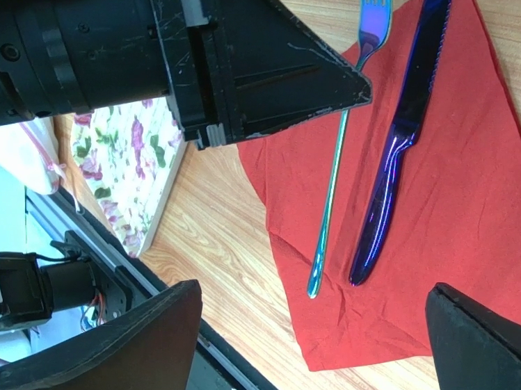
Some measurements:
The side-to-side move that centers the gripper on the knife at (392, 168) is 4.9cm to the right.
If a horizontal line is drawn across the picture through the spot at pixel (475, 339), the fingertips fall above it.
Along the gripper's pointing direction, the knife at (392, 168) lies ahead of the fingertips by 12.5cm.
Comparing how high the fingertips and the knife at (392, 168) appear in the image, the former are lower.
